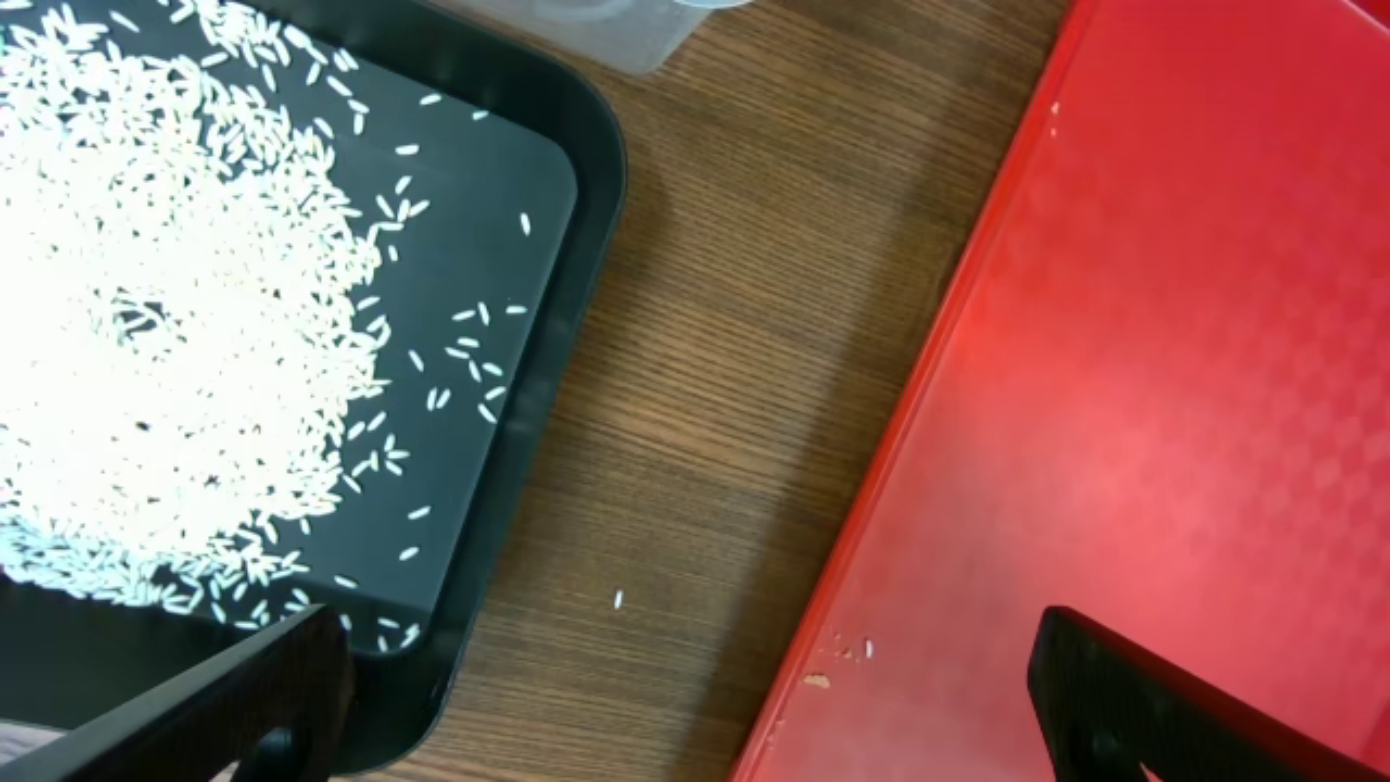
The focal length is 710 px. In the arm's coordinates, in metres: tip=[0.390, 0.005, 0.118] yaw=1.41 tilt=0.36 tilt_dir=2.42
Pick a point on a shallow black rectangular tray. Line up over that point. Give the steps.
Shallow black rectangular tray: at (90, 652)
Where the gripper would land: (615, 439)
Error right in the image ~ -0.142 m
Error up in the image ~ -0.050 m
Image right, in the arm's axes = (cos(yaw), sin(yaw)) = (cos(1.41), sin(1.41)) = (0.160, 0.987)
Image up, in the arm's axes = (-sin(yaw), cos(yaw)) = (-0.987, 0.160)
Move = error right * image right + error up * image up = -0.142 * (0.160, 0.987) + (-0.050) * (-0.987, 0.160) = (0.027, -0.148) m
Goal = tip + move = (0.390, 0.005) + (0.027, -0.148) = (0.417, -0.143) m
Distance to move = sqrt(0.027**2 + (-0.148)**2) = 0.150 m
Lined up before moving (within 0.02 m)? 0.150 >= 0.02, so no
